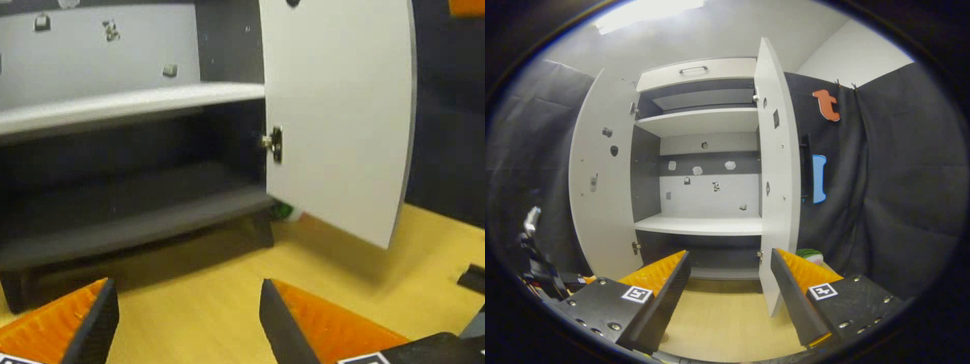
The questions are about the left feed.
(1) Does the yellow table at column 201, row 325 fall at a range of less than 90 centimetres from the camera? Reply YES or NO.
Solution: YES.
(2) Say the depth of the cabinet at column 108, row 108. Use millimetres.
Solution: ~369 millimetres.
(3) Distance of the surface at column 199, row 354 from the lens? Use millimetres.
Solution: ~373 millimetres.
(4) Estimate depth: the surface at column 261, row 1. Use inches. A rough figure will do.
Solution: ~17 inches.
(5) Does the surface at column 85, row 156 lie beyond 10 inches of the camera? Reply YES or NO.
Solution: YES.
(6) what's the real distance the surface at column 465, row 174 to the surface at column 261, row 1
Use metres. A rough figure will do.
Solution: ~1.17 metres.
